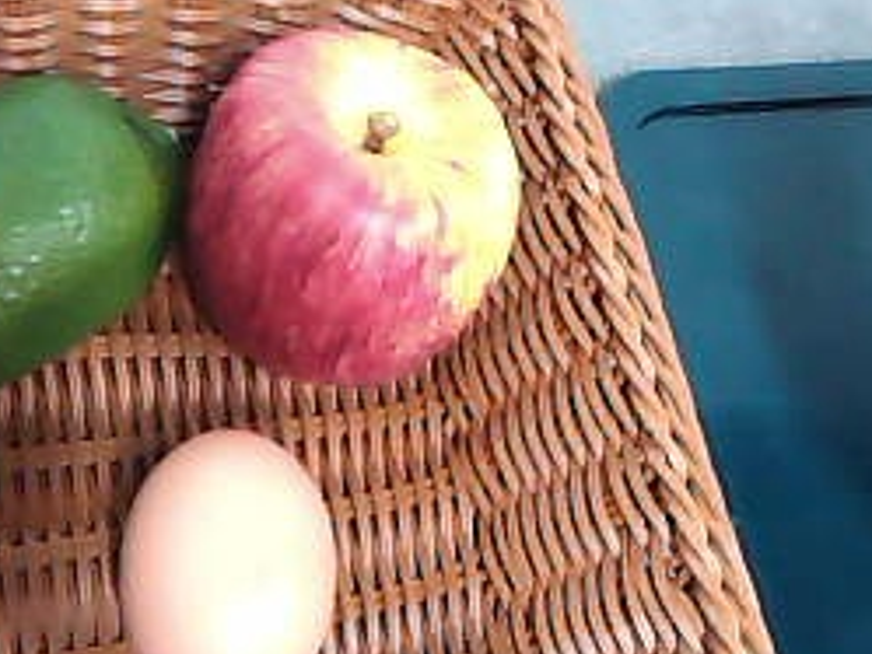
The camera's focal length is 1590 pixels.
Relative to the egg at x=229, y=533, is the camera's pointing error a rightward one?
yes
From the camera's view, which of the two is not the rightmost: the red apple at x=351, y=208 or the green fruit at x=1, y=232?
the green fruit
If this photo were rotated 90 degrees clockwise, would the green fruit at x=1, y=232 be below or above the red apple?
above
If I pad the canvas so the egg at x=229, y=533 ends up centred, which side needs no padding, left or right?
right
